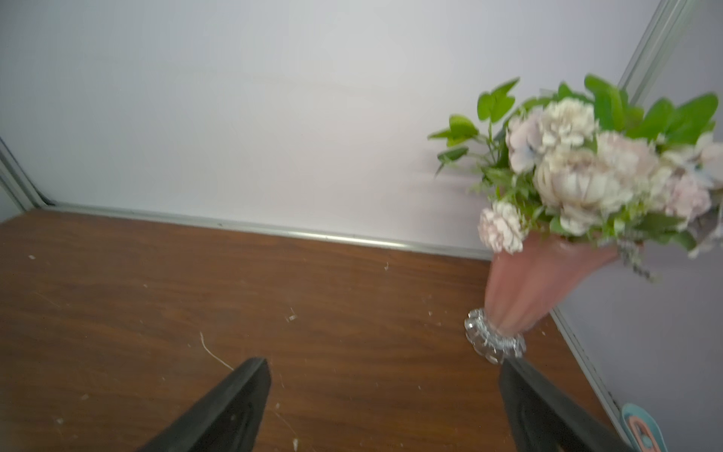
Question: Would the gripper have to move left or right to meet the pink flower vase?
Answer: With respect to the fingers, the pink flower vase is located on the right.

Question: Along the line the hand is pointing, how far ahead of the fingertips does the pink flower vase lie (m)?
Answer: Depth-wise, along the approach, the pink flower vase lies in front of the fingers by 0.189 m.

